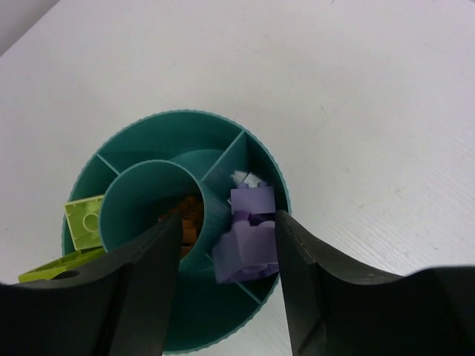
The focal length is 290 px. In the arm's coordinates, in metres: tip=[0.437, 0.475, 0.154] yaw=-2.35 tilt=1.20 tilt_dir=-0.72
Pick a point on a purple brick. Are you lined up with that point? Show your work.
Purple brick: pixel (254, 200)
Going straight down, the gripper lands at: (232, 221)
Gap right in the picture ≈ 0.011 m
Gap up in the picture ≈ 0.016 m
Picture right, in the arm's axes = (cos(yaw), sin(yaw)) = (cos(-2.35), sin(-2.35)) = (-0.703, -0.711)
Picture up, in the arm's axes = (-sin(yaw), cos(yaw)) = (0.711, -0.703)
Move = gap right × picture right + gap up × picture up = 0.011 × (-0.703, -0.711) + 0.016 × (0.711, -0.703) = (0.004, -0.019) m
Goal = tip + move = (0.437, 0.475) + (0.004, -0.019) = (0.441, 0.456) m
Length of the move = √(0.004² + (-0.019)²) = 0.019 m
Lined up (within 0.02 m)? 0.019 < 0.02, so yes
